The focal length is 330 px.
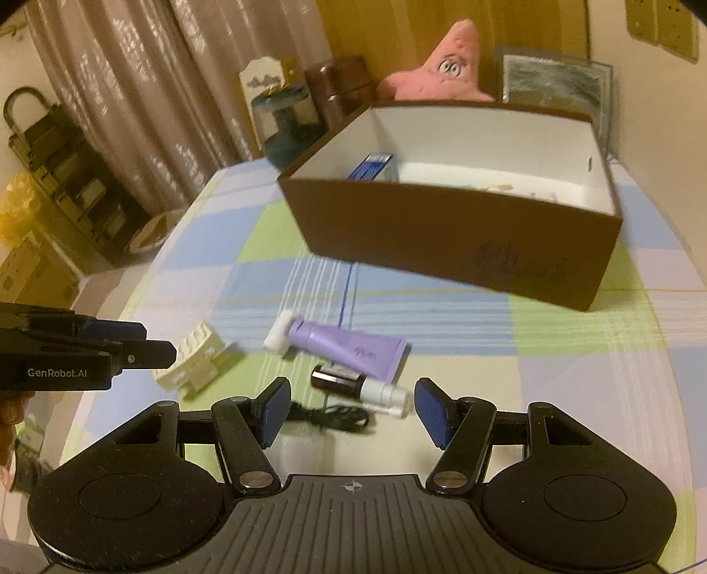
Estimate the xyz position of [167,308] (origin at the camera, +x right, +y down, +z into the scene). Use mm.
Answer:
(-272, 4, 434)

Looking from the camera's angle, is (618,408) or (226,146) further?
(226,146)

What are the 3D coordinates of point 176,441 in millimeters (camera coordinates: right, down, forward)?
(-42, 33, 67)

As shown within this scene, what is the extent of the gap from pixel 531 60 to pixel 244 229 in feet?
1.924

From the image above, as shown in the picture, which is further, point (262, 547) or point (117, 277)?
point (117, 277)

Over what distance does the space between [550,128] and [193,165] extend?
180.6 cm

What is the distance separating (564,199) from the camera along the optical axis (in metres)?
0.375

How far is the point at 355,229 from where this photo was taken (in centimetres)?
34.7

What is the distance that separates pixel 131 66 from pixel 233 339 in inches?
70.27

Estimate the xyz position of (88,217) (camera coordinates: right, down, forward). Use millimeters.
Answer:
(-1686, -568, 1556)

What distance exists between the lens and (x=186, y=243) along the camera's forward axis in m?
0.535

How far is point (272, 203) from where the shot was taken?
21.25 inches

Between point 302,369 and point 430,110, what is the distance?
400 mm

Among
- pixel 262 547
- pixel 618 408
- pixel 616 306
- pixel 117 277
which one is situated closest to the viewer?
pixel 262 547

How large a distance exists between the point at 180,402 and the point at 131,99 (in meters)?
1.836

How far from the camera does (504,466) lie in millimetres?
192

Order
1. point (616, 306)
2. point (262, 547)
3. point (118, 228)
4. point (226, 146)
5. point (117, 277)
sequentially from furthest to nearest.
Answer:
point (118, 228) > point (226, 146) > point (117, 277) > point (616, 306) > point (262, 547)

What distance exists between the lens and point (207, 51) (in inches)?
42.50

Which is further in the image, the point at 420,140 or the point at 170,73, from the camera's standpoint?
the point at 170,73

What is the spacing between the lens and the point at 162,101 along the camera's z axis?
126.1 centimetres

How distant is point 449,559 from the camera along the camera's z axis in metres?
0.037

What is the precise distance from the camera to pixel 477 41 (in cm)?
38.4

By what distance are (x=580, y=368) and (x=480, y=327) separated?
106 millimetres
